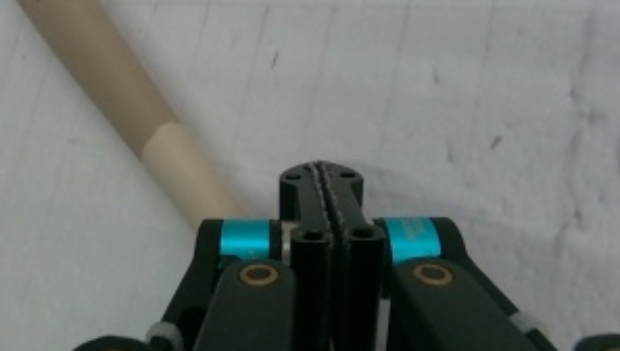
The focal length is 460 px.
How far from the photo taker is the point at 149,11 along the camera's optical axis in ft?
0.462

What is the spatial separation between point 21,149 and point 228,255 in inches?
4.27

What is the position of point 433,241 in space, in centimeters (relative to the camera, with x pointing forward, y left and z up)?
(7.8, -2.0, -1.1)

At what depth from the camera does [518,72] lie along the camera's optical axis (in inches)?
4.20

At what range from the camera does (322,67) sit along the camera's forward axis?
12.0cm

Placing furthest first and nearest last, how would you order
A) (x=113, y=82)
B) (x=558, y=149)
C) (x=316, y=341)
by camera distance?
(x=113, y=82) → (x=558, y=149) → (x=316, y=341)

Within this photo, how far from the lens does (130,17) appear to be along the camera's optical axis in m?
0.143

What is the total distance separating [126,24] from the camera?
14.2 cm

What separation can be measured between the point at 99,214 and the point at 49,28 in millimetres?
62

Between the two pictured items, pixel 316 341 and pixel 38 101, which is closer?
pixel 316 341

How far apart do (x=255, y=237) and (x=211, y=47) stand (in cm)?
7.3

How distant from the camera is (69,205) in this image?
0.134 m

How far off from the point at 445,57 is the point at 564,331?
0.211ft

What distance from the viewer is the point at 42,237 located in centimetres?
13.5

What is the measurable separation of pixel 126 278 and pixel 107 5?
3.57 inches

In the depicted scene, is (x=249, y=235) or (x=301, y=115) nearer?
(x=249, y=235)

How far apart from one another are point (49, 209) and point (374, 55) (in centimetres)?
10.9

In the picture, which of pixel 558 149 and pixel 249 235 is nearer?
pixel 249 235

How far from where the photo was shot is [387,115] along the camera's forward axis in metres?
0.113

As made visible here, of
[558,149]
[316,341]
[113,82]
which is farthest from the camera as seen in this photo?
[113,82]

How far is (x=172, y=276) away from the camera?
12.0cm

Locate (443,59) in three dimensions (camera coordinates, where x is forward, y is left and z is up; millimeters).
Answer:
(112, -32, 28)

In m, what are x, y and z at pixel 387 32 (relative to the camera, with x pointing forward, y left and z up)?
(0.117, -0.019, 0.036)
